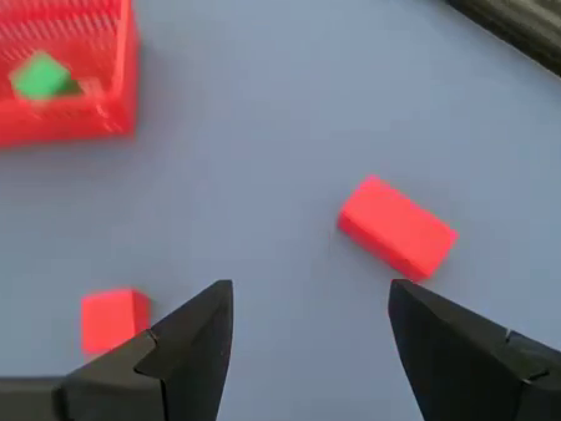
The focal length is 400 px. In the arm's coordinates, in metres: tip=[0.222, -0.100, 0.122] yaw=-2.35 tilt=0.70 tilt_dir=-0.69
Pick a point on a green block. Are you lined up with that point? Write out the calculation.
Green block: pixel (41, 80)
Spot straight below the gripper: (307, 333)
Offset right in the image ≈ -0.170 m
Offset up in the image ≈ 0.159 m
Image right, in the arm's axes = (cos(yaw), sin(yaw)) = (cos(-2.35), sin(-2.35)) = (-0.703, -0.711)
Image up, in the arm's axes = (-sin(yaw), cos(yaw)) = (0.711, -0.703)
Move = offset right × image right + offset up × image up = -0.170 × (-0.703, -0.711) + 0.159 × (0.711, -0.703) = (0.233, 0.009) m
Target = tip + move = (0.222, -0.100) + (0.233, 0.009) = (0.455, -0.091) m
Length of the move = √(0.233² + 0.009²) = 0.233 m
Lined up (within 0.02 m)? 0.233 ≥ 0.02, so no
